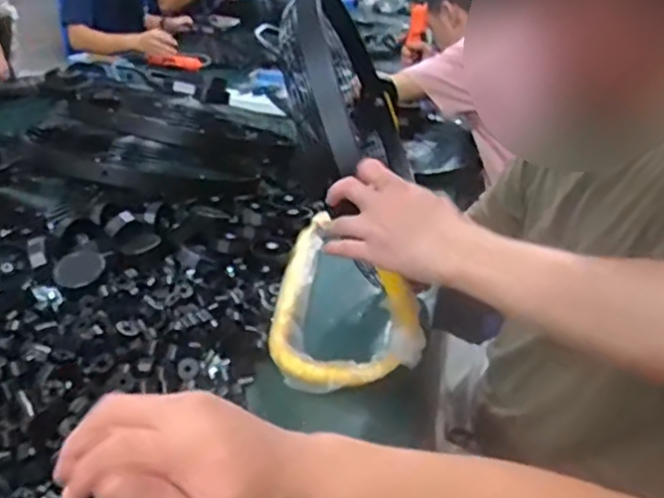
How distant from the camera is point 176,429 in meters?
0.345

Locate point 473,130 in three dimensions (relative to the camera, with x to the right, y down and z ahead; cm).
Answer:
(35.0, -29.2, 162.7)

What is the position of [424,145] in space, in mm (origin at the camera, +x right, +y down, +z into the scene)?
(248, -277, 1765)

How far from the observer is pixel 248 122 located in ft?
4.880

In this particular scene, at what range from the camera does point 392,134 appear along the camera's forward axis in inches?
48.82

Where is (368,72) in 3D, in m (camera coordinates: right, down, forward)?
(0.064, -0.313, 1.166)

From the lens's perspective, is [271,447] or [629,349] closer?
[271,447]

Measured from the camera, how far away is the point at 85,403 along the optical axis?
710 millimetres

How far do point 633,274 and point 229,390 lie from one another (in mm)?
491

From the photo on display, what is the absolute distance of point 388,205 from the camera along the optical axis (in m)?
0.648

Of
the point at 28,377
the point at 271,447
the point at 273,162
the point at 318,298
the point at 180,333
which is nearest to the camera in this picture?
the point at 271,447

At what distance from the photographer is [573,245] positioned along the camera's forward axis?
77.9 cm

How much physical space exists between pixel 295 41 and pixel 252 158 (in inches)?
28.61

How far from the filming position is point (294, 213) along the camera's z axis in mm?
1262

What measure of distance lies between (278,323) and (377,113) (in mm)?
468

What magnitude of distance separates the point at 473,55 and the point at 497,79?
9.0cm

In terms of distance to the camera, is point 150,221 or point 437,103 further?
point 437,103

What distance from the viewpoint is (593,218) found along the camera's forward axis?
0.739m

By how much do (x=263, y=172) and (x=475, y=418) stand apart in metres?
0.748

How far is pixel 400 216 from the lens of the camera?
63.7 centimetres

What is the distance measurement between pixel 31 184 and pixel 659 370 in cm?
125.9

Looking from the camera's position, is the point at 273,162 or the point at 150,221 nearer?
the point at 150,221

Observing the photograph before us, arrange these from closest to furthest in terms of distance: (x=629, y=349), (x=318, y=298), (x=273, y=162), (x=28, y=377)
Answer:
(x=629, y=349) < (x=28, y=377) < (x=318, y=298) < (x=273, y=162)
